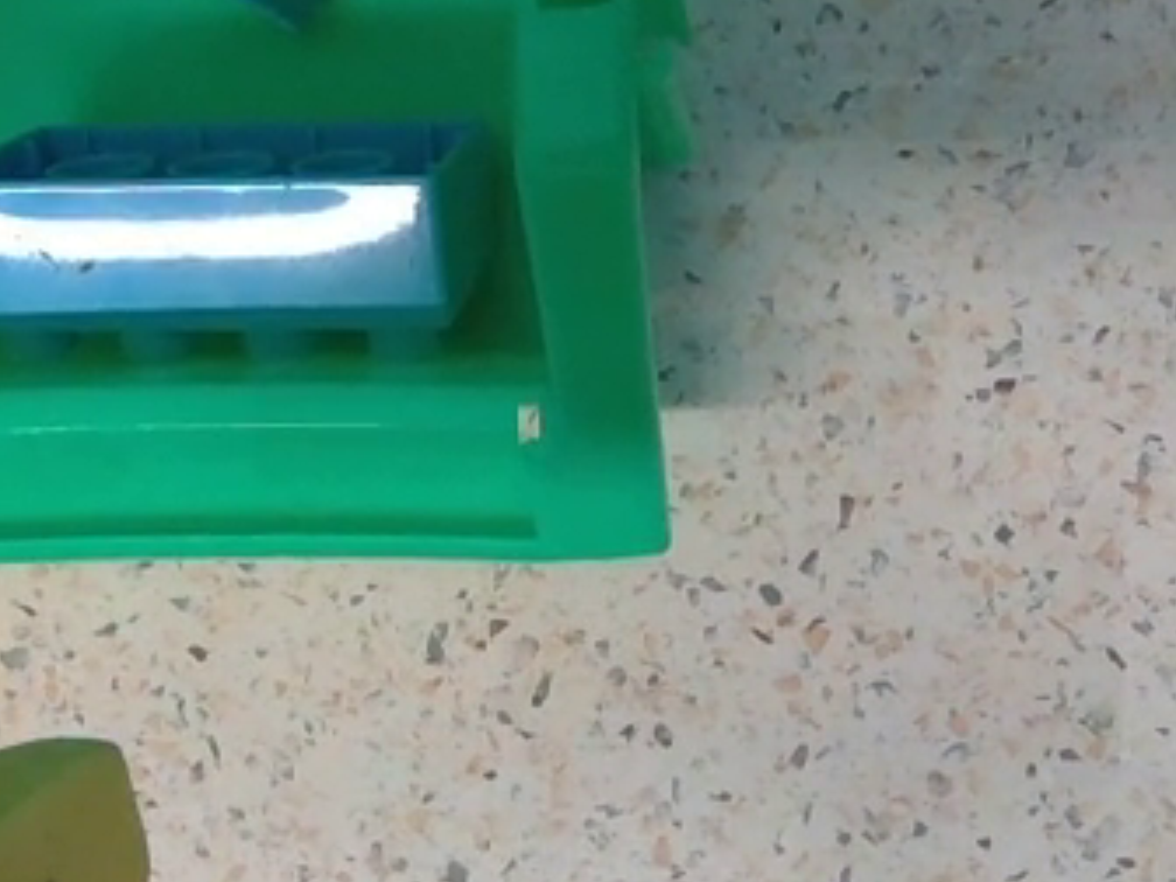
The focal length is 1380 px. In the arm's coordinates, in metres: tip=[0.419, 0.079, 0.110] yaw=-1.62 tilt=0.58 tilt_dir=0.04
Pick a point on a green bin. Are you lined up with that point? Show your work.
Green bin: pixel (593, 145)
Going straight down, the gripper lands at: (777, 628)
Gap right in the picture ≈ -0.013 m
Gap up in the picture ≈ 0.050 m
Picture right, in the arm's axes = (cos(yaw), sin(yaw)) = (cos(-1.62), sin(-1.62)) = (-0.049, -0.999)
Picture up, in the arm's axes = (-sin(yaw), cos(yaw)) = (0.999, -0.049)
Move = gap right × picture right + gap up × picture up = -0.013 × (-0.049, -0.999) + 0.050 × (0.999, -0.049) = (0.051, 0.011) m
Goal = tip + move = (0.419, 0.079) + (0.051, 0.011) = (0.470, 0.090) m
Length of the move = √(0.051² + 0.011²) = 0.052 m
Lined up (within 0.02 m)? 0.052 ≥ 0.02, so no
